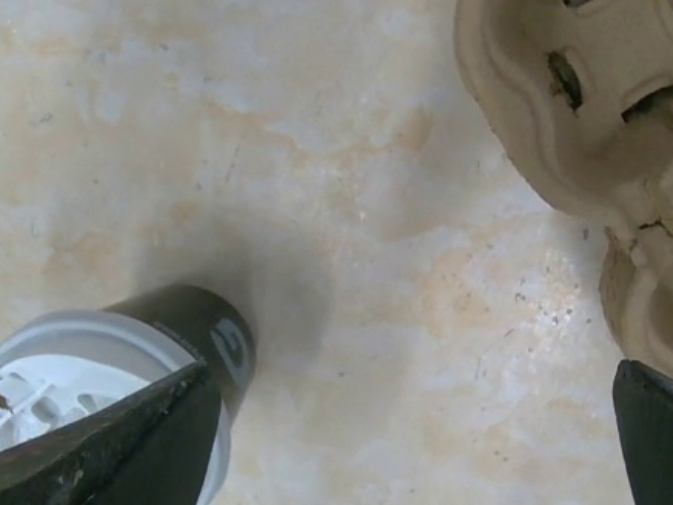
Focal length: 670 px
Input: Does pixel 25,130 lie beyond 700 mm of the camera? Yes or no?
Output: No
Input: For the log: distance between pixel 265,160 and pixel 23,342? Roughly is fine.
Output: Approximately 124 mm
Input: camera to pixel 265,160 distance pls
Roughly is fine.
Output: Approximately 306 mm
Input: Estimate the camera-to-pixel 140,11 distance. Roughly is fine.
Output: Approximately 301 mm
